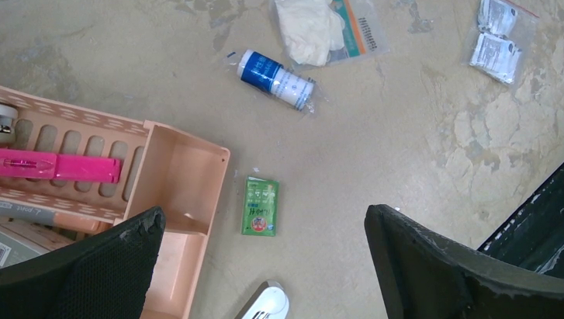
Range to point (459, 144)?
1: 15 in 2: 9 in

1

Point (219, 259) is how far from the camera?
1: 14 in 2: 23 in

1

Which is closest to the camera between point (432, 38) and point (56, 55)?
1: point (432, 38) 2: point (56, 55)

2

